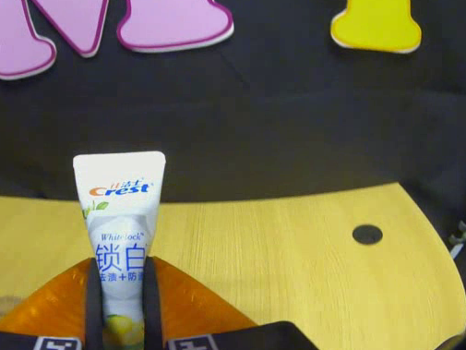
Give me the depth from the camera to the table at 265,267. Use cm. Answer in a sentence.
The table at 265,267 appears at a camera distance of 41.9 cm.
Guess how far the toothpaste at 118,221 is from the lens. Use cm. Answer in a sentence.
The camera sees the toothpaste at 118,221 at a depth of 12.4 cm.
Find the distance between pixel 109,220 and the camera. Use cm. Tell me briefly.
Measured from the camera, pixel 109,220 is 12.3 cm away.
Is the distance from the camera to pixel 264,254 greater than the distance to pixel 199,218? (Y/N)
N
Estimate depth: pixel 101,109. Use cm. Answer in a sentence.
From the viewpoint of this photo, pixel 101,109 is 39.6 cm away.
